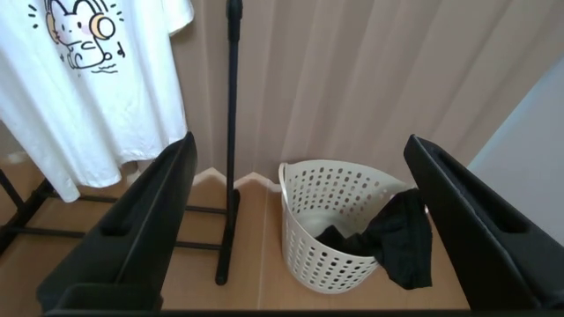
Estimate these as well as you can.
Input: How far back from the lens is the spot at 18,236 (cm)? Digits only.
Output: 98.1
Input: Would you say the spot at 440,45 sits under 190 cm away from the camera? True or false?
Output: true
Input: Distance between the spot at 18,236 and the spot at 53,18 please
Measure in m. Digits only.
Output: 0.821
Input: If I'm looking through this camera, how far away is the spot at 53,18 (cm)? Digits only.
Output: 56.6
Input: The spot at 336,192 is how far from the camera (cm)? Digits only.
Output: 112.4
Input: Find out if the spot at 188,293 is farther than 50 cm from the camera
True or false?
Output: true
